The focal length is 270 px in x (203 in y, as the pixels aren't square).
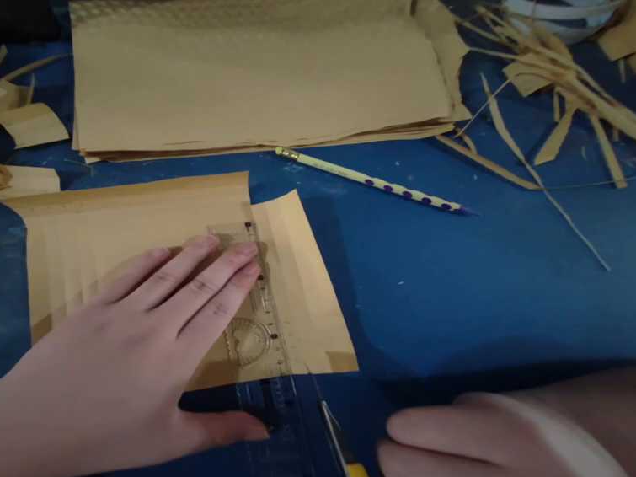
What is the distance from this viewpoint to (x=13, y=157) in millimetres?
153

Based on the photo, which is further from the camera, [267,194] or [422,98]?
[422,98]

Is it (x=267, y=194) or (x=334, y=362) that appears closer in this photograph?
(x=334, y=362)

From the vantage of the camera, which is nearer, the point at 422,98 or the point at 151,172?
the point at 151,172

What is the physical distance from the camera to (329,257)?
0.636 feet

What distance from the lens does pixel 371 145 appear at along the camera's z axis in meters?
0.238

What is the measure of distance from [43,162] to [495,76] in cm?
39.0

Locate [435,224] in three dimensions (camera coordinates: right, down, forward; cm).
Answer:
(8.2, -1.2, 22.6)

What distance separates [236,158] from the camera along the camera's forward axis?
0.201 meters

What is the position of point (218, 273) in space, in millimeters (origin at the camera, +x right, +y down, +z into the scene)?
(-60, 28, 154)

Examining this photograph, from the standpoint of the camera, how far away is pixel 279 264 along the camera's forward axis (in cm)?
18.0

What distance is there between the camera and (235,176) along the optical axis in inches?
6.61

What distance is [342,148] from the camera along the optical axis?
9.04 inches

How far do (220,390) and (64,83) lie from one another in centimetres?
32.3

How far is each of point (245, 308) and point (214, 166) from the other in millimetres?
140

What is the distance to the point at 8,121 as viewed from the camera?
0.154 meters

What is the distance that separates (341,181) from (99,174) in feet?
0.593

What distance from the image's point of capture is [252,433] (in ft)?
0.434

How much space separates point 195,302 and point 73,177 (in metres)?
0.154

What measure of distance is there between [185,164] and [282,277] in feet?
0.432

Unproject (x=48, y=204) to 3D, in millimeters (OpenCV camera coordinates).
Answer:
(-171, -30, 137)
